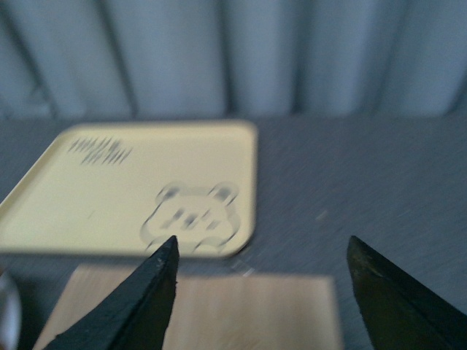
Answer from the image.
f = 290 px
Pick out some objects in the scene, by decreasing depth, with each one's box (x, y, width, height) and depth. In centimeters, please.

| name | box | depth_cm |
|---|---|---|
| gray curtain | [0, 0, 467, 118] | 45.7 |
| cream bear tray | [0, 121, 257, 136] | 37.3 |
| wooden board | [33, 265, 311, 85] | 22.5 |

